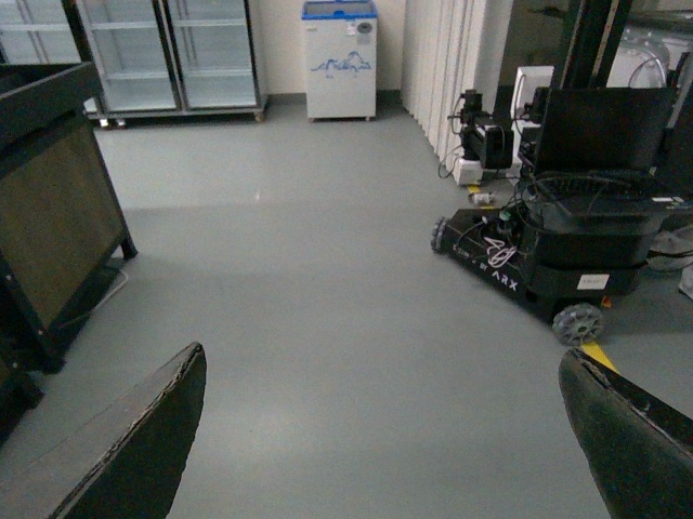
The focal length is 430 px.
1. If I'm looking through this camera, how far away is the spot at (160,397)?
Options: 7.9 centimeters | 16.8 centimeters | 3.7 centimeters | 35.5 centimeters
7.9 centimeters
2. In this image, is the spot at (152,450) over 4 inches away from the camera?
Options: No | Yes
No
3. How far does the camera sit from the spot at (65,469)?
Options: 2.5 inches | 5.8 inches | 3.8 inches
2.5 inches
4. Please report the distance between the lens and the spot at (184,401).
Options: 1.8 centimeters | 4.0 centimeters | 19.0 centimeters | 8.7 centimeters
8.7 centimeters
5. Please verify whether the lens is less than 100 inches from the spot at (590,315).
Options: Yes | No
Yes
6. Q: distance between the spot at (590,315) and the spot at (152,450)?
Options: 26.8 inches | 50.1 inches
50.1 inches
